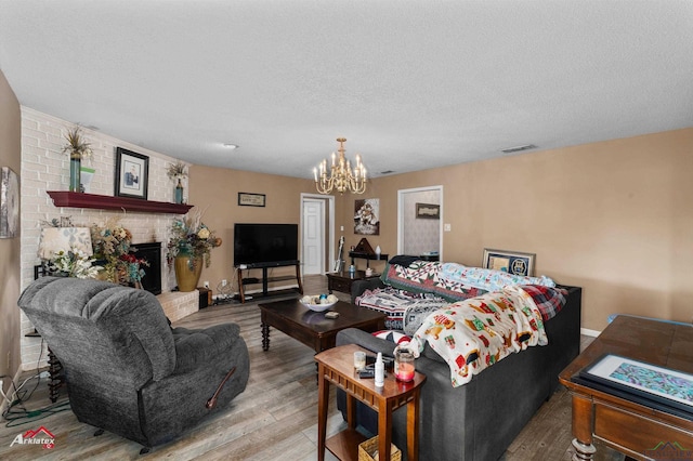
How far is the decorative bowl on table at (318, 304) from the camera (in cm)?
299.2
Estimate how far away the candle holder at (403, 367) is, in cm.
141.9
